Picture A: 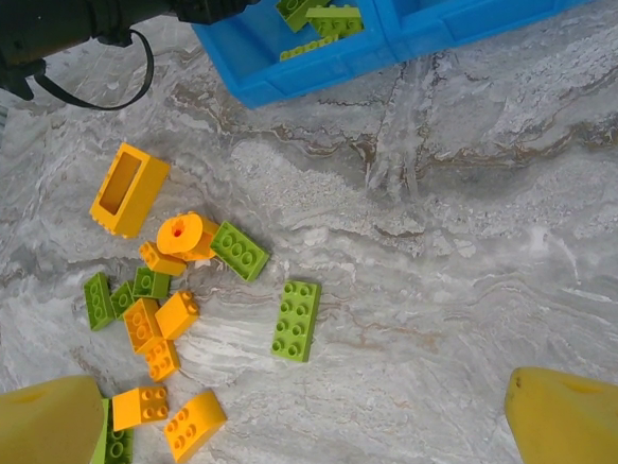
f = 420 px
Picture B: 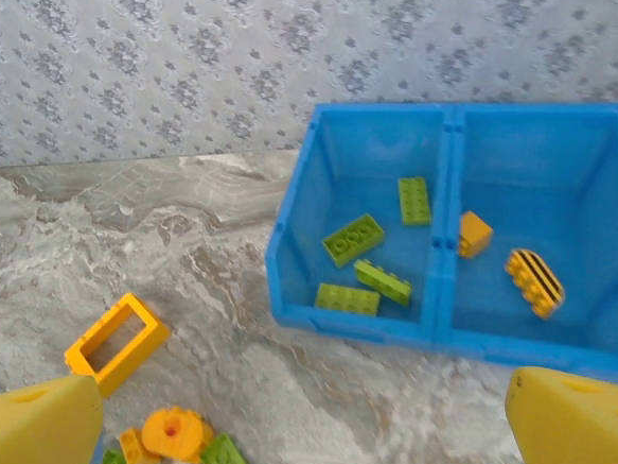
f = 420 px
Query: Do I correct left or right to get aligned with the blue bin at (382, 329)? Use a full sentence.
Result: Compared with the jaws, the blue bin at (382, 329) is off to the right.
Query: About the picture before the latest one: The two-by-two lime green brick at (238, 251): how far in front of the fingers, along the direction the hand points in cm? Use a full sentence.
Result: Along where the gripper points, the separation between its tips and the two-by-two lime green brick at (238, 251) is 28.1 cm.
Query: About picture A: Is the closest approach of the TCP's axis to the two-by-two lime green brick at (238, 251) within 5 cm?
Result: nope
